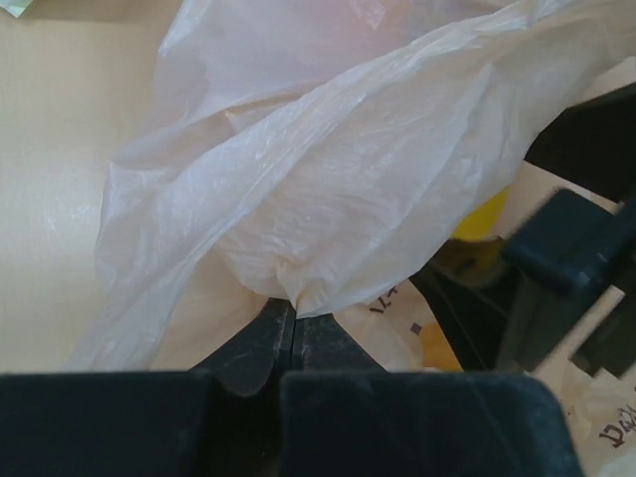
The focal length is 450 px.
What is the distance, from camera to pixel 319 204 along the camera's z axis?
0.127m

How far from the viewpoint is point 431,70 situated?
12.9 cm

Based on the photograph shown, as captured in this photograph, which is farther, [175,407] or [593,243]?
[593,243]

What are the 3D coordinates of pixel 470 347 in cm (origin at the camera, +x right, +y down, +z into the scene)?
(5.6, 4.0, 16.3)

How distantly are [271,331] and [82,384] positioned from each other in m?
0.067

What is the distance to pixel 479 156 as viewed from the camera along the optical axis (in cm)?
13.0

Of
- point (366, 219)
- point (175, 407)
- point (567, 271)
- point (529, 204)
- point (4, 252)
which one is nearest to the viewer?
point (175, 407)

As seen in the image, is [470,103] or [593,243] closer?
[593,243]

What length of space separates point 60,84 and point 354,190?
0.572ft

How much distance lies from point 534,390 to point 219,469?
3.2cm

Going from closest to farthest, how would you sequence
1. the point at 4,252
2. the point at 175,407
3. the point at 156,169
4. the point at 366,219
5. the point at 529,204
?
the point at 175,407
the point at 366,219
the point at 156,169
the point at 4,252
the point at 529,204

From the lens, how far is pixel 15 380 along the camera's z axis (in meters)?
0.033

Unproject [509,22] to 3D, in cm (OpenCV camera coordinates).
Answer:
(5.6, -6.3, 13.0)

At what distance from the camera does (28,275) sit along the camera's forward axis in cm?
21.1

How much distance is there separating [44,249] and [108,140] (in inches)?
2.42

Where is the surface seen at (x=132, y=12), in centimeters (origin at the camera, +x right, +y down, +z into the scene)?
(-9.4, -11.5, 22.6)

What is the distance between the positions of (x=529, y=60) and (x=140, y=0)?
193mm

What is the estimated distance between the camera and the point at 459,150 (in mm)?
129

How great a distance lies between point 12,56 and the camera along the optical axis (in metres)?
0.211

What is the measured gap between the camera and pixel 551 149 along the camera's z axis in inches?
8.04

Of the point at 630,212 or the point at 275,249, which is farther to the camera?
the point at 275,249

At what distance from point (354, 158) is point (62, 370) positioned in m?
0.178

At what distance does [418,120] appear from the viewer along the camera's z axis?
5.03 inches
